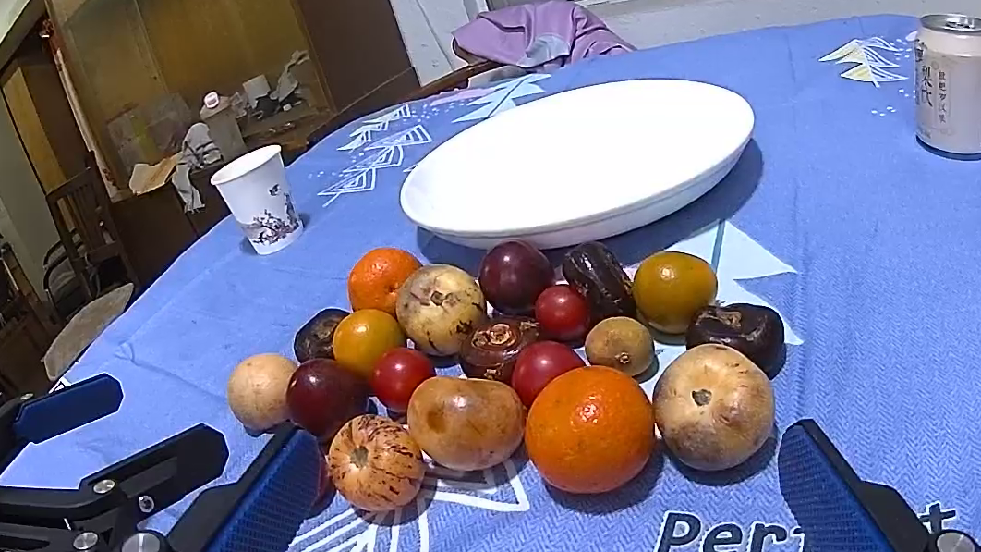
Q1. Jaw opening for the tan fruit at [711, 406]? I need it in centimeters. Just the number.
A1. 4.1

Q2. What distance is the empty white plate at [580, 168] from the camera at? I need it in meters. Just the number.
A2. 0.425

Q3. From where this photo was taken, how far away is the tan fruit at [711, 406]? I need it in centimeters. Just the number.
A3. 17.9

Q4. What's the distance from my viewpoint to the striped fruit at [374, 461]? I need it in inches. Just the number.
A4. 7.7

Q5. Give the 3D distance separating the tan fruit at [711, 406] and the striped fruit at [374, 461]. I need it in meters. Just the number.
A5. 0.123

